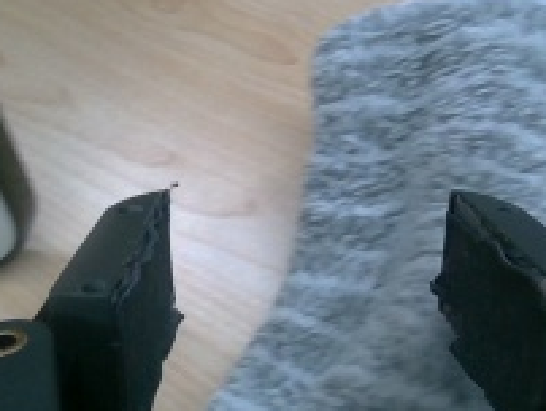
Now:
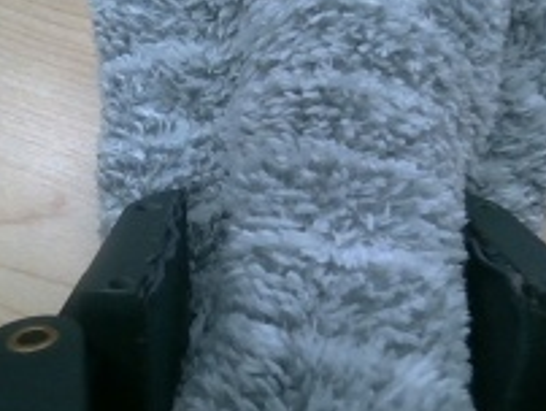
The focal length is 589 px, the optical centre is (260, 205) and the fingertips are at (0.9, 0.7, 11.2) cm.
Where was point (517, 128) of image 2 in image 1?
out of view
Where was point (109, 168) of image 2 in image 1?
[317, 174]
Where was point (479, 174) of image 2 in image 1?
out of view
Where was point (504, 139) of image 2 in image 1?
out of view
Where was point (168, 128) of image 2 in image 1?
[364, 151]
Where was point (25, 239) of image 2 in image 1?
[228, 228]
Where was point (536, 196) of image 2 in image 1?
out of view
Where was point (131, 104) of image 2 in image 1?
[339, 133]
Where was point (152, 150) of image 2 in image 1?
[350, 164]
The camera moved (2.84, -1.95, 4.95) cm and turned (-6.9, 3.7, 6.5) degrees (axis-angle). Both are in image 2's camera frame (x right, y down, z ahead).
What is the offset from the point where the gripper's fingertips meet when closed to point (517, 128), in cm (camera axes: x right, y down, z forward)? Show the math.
Match in image 1: out of view, so can't triangulate
Depth ≈ 9.9 cm
Right of the camera = (x − centre x) × depth ÷ focal length = (517 − 260) × 9.9 ÷ 589 = 4.3 cm
Down from the camera = (y − centre y) × depth ÷ focal length = (128 − 205) × 9.9 ÷ 589 = -1.3 cm
From the fingertips = (right, down, depth) − fingertips = (4.3, -1.3, 9.9) − (0.9, 0.7, 11.2) = (3.4, -2.0, -1.3) cm
Is that point where the fingertips would close? no
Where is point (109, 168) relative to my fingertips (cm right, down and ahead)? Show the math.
Match in image 1: (317, 174)
Lens distortion: small
Without the rotation = (317, 174) rotated by (6.9, -3.7, -6.5) degrees = (271, 98)
Parallax in x = 271 − 109 = 162 px
Pixels from centre = 271 − 260 = 11 px
Depth = (focal length × move right − pixels from centre × move ahead) ÷ parallax = (589 × 2.84 − 11 × 4.95) ÷ 162 = (1672.76 − 54.45) ÷ 162 = 1618.31 ÷ 162 = 10.0 cm
Right of the camera = (x − centre x) × depth ÷ focal length = (109 − 260) × 10.0 ÷ 589 = -2.6 cm
Down from the camera = (y − centre y) × depth ÷ focal length = (168 − 205) × 10.0 ÷ 589 = -0.6 cm
From the fingertips = (right, down, depth) − fingertips = (-2.6, -0.6, 10.0) − (0.9, 0.7, 11.2) = (-3.5, -1.3, -1.2) cm
Is that point where the fingertips would close? maybe
